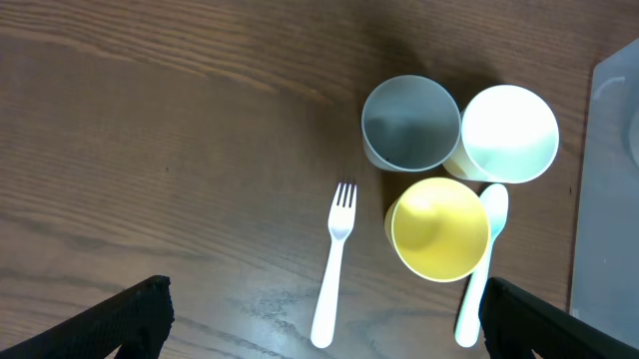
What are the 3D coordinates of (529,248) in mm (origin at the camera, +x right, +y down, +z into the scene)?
(208, 69, 322)

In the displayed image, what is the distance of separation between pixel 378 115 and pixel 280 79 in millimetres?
111

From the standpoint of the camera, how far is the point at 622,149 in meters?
0.28

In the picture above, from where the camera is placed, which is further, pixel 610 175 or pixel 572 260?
pixel 572 260

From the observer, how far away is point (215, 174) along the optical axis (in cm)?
33.3

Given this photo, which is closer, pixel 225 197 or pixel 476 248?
pixel 476 248

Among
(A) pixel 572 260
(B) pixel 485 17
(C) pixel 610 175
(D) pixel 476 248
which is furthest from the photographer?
(B) pixel 485 17

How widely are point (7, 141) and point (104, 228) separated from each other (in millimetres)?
143

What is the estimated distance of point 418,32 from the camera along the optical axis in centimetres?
34.6

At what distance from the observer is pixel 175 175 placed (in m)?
0.33

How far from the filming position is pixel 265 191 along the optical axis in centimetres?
33.1

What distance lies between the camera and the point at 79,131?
34.0 centimetres

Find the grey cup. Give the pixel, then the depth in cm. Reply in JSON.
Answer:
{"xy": [409, 124], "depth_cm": 32.2}

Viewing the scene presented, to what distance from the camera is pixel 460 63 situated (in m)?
0.34

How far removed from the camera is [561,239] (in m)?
0.32

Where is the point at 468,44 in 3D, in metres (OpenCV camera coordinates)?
(0.157, -0.145, 0.344)

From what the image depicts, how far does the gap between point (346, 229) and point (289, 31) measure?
0.720 feet

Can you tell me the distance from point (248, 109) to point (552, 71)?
1.065ft

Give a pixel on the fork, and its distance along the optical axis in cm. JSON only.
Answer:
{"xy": [334, 263], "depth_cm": 32.0}
